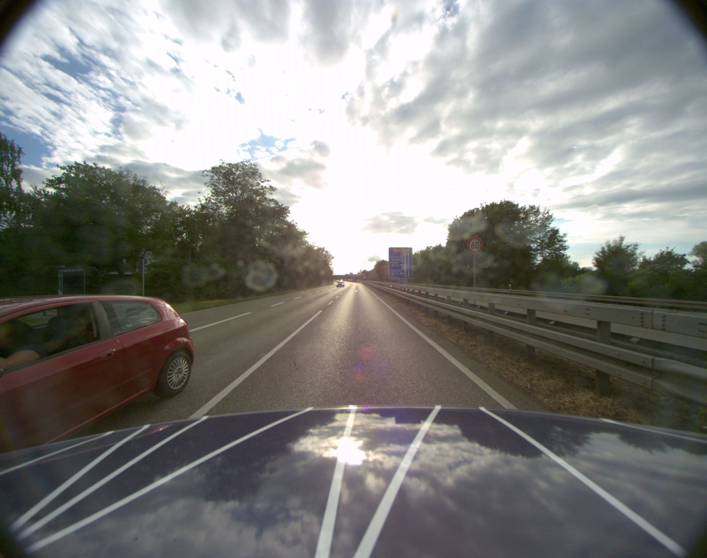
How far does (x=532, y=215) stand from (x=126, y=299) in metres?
45.8

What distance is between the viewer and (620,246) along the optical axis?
27.8 metres

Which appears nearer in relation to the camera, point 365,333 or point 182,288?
point 365,333

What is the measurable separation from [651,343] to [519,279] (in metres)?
32.2

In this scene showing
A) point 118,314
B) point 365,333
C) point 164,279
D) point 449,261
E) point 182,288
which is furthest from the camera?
point 449,261

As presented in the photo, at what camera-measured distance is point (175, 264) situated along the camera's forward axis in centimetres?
2032

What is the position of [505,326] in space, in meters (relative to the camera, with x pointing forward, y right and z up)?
(5.38, 3.26, -0.97)

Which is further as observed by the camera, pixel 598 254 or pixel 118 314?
pixel 598 254

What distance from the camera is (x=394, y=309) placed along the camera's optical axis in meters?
13.4

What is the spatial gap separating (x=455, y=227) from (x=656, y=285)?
2107cm

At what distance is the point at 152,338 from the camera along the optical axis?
321 cm

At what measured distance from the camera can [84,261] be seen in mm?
23407

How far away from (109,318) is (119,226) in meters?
34.9

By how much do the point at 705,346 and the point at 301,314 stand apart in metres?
11.8

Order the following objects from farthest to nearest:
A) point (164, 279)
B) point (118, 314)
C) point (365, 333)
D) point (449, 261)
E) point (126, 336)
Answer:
point (449, 261) > point (164, 279) > point (365, 333) > point (126, 336) > point (118, 314)

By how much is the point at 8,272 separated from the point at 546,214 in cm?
5133

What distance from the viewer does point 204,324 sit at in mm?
10291

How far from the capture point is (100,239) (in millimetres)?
25521

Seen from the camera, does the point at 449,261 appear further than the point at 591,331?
Yes

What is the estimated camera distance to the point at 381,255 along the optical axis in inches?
1013

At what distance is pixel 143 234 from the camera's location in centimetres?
3515

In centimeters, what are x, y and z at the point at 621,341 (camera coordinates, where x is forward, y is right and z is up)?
(267, 287, -64)

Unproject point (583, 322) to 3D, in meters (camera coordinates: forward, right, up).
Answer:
(3.10, 2.86, -0.51)
